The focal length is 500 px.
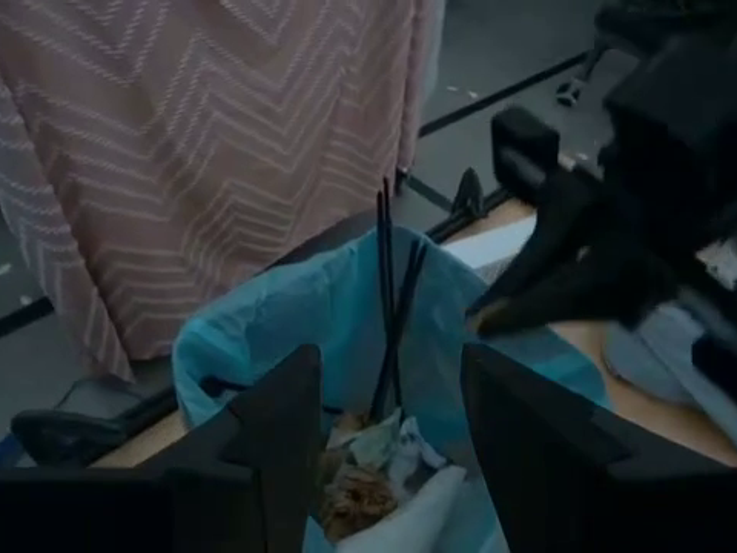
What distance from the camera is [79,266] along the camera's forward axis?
0.99m

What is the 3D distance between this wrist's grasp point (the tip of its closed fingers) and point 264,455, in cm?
5.2

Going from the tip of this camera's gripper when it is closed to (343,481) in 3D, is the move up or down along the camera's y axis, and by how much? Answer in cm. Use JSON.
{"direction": "down", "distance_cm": 12.9}

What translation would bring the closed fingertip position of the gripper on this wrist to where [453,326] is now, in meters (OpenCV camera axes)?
(0.055, 0.016, 0.254)

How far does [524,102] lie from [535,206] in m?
2.77

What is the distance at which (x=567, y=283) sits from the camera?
0.23 metres

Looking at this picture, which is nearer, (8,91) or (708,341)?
(708,341)

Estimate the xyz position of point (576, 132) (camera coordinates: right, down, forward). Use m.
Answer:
(1.078, -0.745, 2.613)

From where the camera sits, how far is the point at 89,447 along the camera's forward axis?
0.44 metres

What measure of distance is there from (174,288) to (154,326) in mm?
109

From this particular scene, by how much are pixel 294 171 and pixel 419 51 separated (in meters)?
0.49

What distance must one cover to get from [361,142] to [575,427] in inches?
58.01

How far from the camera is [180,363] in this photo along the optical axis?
26.8cm

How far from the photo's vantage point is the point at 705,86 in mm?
191

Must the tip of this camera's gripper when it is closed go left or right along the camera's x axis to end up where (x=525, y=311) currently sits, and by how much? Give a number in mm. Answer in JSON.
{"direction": "right", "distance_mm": 68}

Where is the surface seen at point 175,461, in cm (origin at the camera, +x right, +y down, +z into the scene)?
(-2.4, 2.3, 5.9)

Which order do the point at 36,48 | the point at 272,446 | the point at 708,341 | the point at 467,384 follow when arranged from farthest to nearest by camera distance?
1. the point at 36,48
2. the point at 708,341
3. the point at 467,384
4. the point at 272,446

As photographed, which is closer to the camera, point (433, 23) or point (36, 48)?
point (36, 48)

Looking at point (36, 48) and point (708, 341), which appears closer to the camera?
point (708, 341)

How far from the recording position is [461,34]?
3.36m

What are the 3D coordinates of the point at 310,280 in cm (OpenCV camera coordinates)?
(-3.8, 0.3, 32.4)

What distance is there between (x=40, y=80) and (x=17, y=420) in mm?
586

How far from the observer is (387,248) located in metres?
0.37

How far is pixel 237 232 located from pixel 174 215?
0.21 meters

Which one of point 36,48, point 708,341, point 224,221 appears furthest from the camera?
point 224,221

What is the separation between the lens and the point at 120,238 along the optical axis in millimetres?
1021

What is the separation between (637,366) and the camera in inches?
22.75
